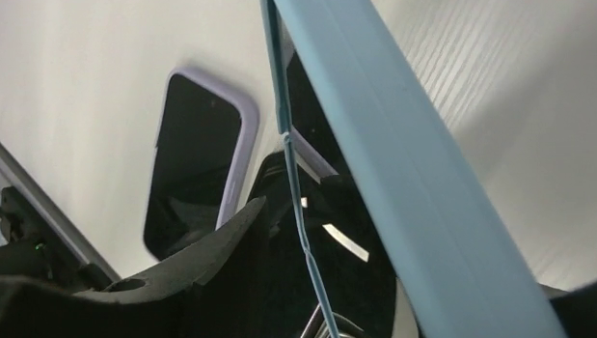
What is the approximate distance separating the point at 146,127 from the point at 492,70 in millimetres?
246

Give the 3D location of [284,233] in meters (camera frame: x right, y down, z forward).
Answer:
(-0.008, 0.037, 0.245)

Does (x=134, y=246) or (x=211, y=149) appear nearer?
(x=211, y=149)

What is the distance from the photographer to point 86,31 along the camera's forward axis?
0.34 metres

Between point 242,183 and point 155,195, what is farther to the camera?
point 155,195

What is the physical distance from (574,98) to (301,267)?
16.3 cm

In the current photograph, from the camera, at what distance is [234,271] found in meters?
0.10

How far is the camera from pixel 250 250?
0.368 feet

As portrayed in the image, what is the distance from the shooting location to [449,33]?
6.94 inches

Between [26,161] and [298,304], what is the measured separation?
0.36m

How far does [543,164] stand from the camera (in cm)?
16.5

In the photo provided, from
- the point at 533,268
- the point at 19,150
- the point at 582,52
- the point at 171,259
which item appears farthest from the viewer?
the point at 19,150

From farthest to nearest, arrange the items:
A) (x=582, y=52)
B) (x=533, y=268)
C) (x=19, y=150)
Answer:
(x=19, y=150), (x=533, y=268), (x=582, y=52)

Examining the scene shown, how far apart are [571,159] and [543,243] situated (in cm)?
3.8

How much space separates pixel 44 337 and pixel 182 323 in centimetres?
2.6

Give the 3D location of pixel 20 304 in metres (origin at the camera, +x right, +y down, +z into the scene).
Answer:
(-0.023, 0.011, 0.037)

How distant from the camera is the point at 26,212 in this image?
454 millimetres

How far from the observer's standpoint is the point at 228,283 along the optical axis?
8.9cm

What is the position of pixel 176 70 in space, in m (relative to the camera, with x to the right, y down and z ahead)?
(-0.077, -0.064, 0.272)

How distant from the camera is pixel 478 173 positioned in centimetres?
18.1

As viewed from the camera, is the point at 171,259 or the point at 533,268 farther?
the point at 533,268

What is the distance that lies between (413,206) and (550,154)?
15.0 cm

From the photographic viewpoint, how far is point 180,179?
0.29 meters
